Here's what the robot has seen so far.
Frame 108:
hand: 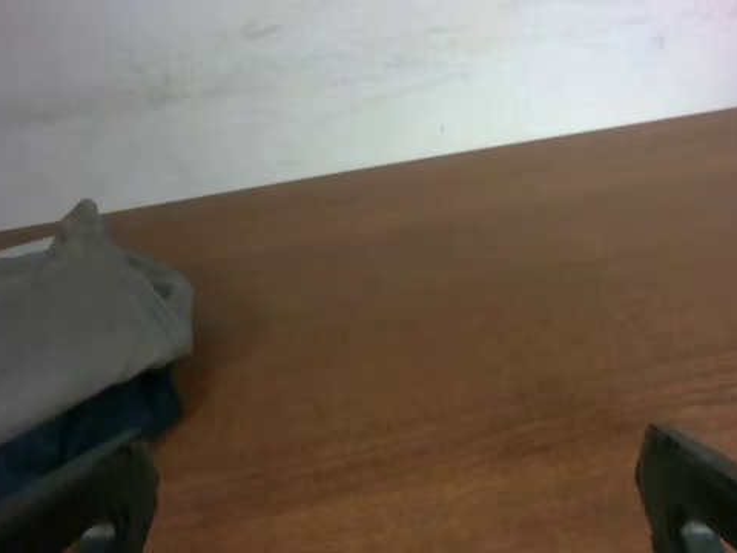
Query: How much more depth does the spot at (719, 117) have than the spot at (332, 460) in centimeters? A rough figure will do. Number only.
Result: 30
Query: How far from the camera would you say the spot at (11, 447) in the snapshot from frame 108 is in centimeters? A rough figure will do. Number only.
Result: 28
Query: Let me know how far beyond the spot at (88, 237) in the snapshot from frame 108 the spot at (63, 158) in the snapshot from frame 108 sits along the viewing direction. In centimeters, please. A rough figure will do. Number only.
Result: 17
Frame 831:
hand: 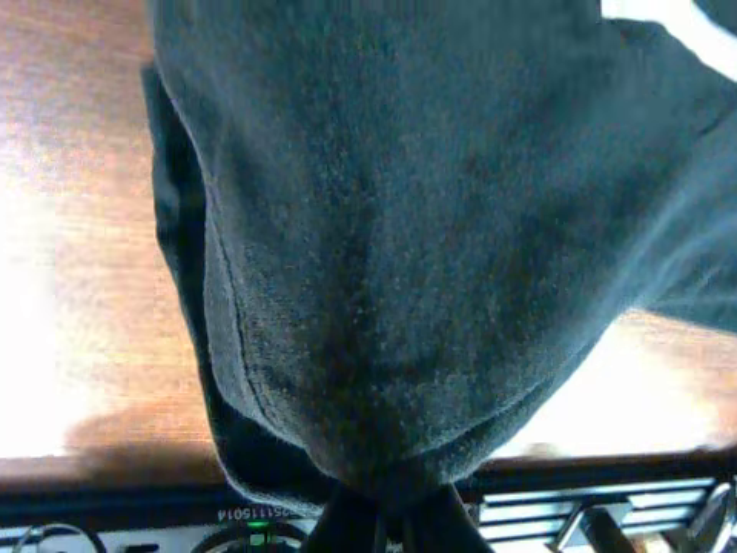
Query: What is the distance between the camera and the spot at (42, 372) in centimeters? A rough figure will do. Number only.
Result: 23
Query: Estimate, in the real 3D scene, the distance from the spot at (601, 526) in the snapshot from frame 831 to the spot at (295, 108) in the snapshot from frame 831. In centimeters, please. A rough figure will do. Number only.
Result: 36
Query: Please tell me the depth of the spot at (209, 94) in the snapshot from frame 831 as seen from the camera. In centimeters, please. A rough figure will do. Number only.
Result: 15
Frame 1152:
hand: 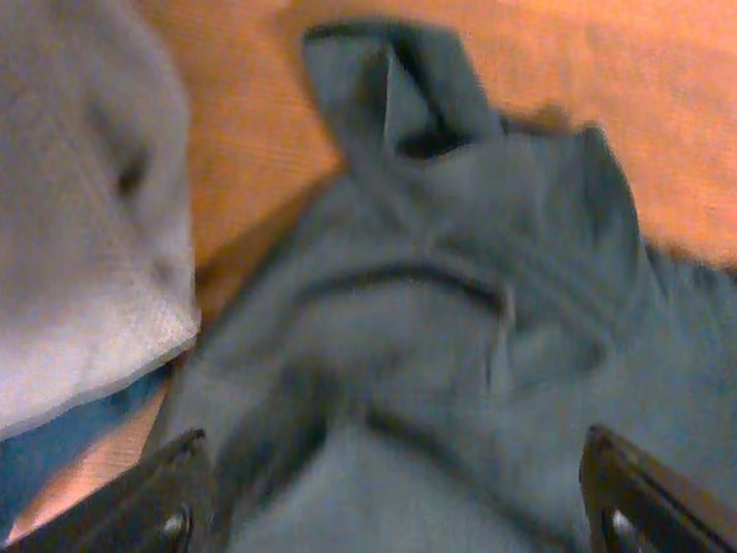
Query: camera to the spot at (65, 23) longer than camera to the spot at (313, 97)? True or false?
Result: false
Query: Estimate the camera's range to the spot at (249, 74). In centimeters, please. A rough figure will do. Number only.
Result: 23
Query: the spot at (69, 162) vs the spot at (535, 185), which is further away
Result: spot at (535, 185)
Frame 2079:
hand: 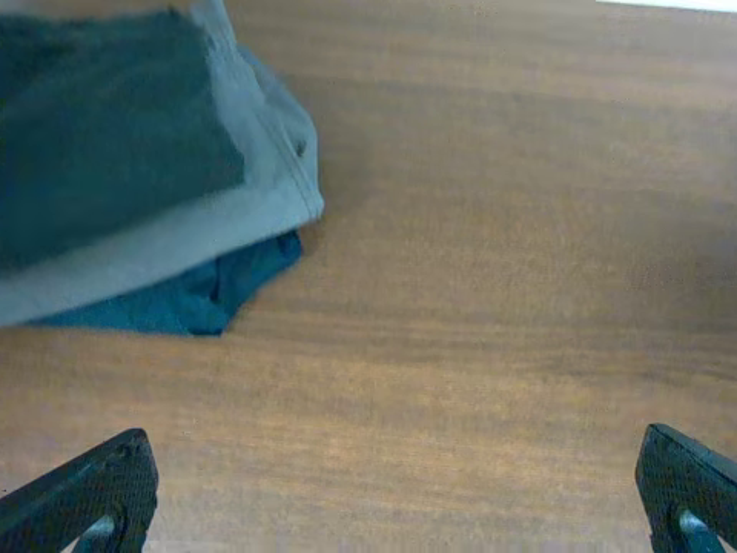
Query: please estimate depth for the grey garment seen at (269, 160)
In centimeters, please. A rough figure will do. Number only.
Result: 37
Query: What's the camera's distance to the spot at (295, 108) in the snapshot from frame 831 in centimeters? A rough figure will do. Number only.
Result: 15
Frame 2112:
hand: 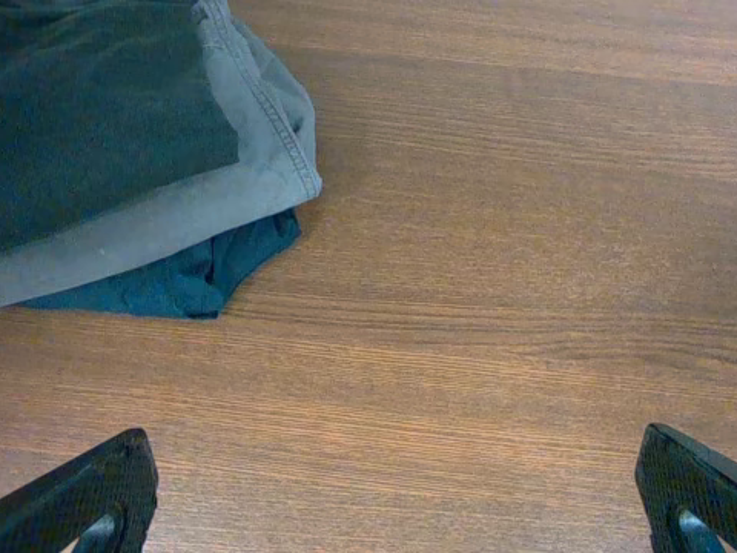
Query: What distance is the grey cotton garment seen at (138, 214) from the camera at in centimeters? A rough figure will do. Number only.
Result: 32
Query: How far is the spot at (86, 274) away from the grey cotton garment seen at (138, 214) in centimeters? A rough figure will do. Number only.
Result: 5
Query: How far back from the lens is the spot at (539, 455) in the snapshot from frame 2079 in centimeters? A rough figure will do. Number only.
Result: 34
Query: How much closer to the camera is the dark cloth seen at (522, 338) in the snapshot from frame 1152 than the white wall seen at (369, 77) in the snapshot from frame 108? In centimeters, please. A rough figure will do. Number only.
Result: 33
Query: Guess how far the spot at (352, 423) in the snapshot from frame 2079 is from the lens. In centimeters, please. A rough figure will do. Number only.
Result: 35
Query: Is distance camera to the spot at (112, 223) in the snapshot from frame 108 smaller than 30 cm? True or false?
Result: false
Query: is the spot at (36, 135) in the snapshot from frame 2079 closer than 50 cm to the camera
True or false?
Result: true
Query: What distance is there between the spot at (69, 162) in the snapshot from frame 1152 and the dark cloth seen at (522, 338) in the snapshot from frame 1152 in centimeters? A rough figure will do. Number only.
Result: 19
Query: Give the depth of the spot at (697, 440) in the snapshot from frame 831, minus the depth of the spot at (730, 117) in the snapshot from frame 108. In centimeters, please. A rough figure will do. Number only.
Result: -23
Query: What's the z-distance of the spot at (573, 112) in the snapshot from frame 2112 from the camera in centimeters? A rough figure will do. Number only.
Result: 44
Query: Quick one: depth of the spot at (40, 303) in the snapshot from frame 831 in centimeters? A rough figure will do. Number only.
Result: 21
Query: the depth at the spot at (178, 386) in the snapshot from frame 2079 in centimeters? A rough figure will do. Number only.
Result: 37
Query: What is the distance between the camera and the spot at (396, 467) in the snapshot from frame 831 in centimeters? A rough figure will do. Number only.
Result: 8
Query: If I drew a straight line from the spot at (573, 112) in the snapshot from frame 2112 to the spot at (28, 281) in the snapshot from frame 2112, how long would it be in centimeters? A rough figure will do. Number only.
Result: 44
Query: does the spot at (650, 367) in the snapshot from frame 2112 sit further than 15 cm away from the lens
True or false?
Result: true
